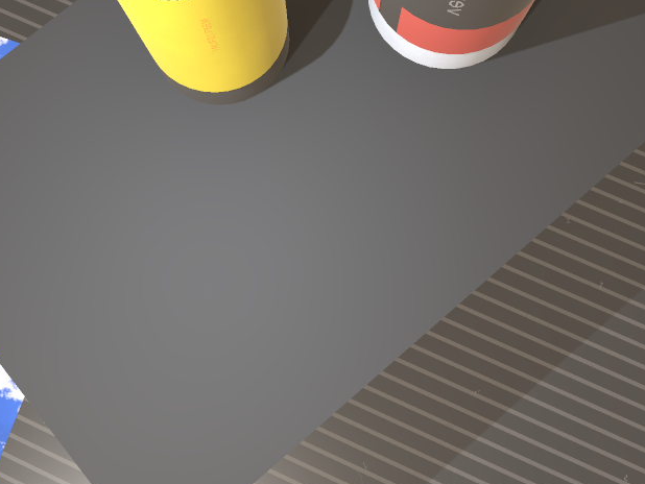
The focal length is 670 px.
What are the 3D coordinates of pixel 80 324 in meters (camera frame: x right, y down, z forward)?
(-0.099, 0.034, 0.277)

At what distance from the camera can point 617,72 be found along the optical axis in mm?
291

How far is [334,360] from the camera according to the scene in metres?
0.274

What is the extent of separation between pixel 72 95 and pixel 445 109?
0.161m

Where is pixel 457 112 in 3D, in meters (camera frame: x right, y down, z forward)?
(0.058, -0.056, 0.289)

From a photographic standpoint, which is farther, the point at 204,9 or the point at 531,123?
the point at 531,123

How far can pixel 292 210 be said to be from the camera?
283 mm

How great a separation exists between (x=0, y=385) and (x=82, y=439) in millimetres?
384

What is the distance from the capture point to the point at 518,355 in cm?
60.0

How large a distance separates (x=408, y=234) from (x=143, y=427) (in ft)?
0.438

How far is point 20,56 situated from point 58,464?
41.6 cm

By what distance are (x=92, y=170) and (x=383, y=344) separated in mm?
143

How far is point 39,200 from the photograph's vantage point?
0.285 meters

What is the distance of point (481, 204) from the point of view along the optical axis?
0.927ft

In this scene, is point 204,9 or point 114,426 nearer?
point 204,9

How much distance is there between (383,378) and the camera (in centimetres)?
59.8

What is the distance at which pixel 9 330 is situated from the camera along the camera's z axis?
0.908ft

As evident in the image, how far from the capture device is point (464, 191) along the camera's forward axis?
28.4 cm

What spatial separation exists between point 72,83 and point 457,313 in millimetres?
411

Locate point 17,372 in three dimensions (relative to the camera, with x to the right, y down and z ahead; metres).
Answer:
(-0.124, 0.053, 0.274)
